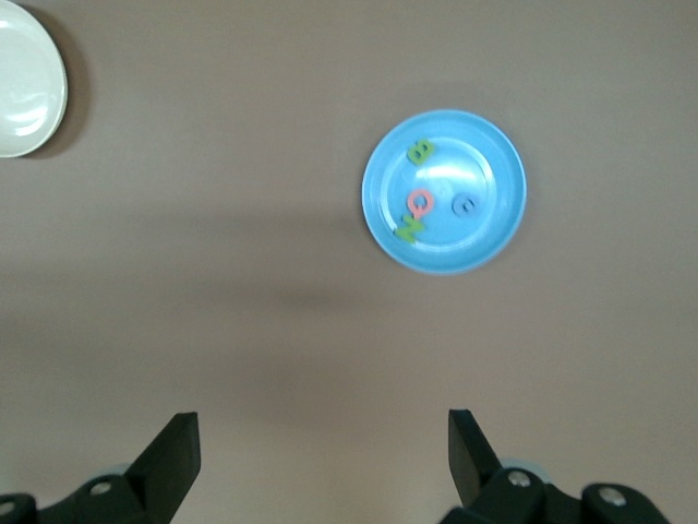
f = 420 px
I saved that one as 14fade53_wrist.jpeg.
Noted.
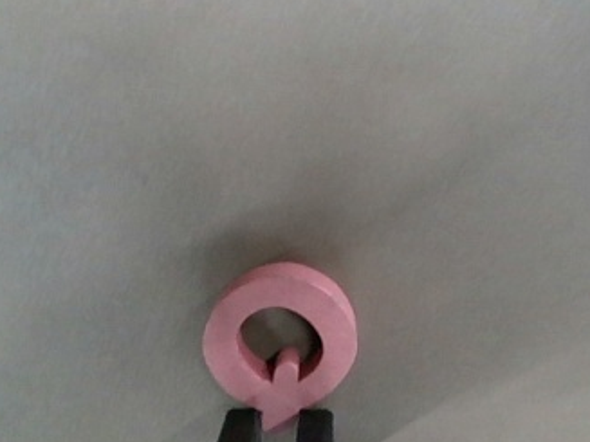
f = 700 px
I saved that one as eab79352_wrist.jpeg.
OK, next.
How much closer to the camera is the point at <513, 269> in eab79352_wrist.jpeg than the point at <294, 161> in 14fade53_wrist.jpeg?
40.1 centimetres
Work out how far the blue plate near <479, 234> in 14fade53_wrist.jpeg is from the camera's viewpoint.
about 53.6 centimetres
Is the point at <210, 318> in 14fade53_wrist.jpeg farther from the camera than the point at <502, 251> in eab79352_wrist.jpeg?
yes
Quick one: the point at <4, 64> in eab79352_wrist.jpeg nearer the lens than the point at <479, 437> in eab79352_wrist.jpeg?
yes
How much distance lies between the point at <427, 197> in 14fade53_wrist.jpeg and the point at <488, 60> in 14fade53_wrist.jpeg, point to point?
about 17.6 centimetres
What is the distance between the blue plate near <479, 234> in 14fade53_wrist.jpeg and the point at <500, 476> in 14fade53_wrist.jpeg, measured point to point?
about 45.7 centimetres
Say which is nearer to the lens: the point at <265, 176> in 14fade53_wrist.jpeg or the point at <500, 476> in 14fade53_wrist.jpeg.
the point at <500, 476> in 14fade53_wrist.jpeg
